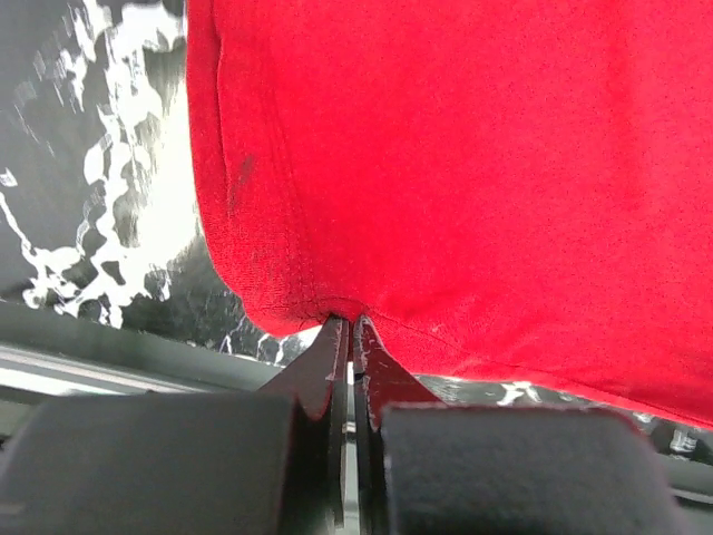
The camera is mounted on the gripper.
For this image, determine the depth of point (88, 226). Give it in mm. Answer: 218 millimeters.
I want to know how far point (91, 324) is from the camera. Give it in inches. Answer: 9.4 inches.
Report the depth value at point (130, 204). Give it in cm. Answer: 21.7 centimeters.
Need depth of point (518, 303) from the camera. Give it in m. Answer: 0.146 meters.
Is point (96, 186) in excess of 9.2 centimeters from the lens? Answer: Yes.
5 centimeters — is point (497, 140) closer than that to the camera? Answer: No.
